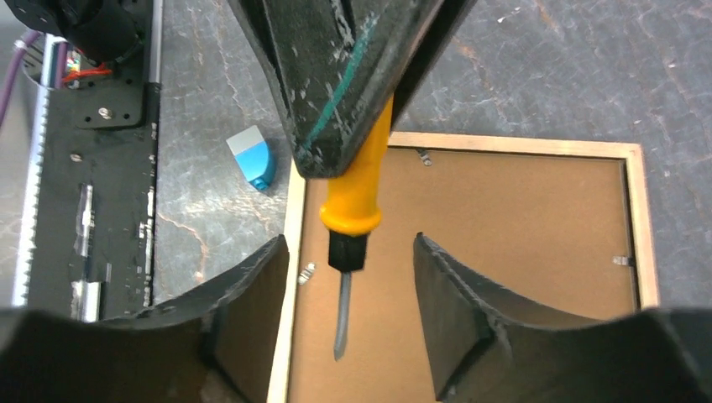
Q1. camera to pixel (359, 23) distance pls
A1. 7.3 cm

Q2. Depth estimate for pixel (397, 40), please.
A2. 7.1 cm

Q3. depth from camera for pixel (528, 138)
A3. 37.1 cm

